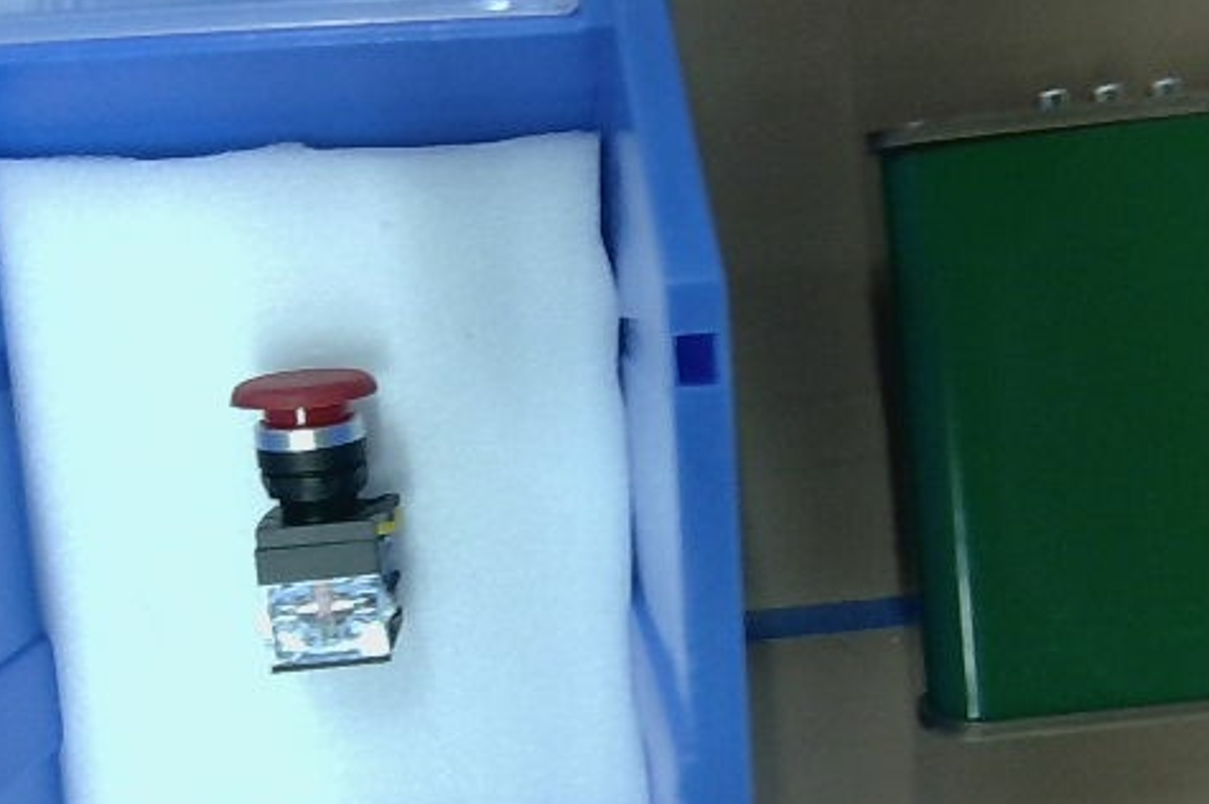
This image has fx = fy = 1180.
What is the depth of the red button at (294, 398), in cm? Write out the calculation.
Physical size: about 3.6 cm
Endpoints: (232, 403), (372, 393)
Apparent size = sqrt((372 - 232)^2 + (403 - 393)^2) = 140 px
Distance = focal length * physical size / apparent size = 1180 * 3.6 / 140 = 30.3 cm
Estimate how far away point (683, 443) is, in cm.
22.7
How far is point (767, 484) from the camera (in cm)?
36.7
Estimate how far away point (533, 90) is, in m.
0.308
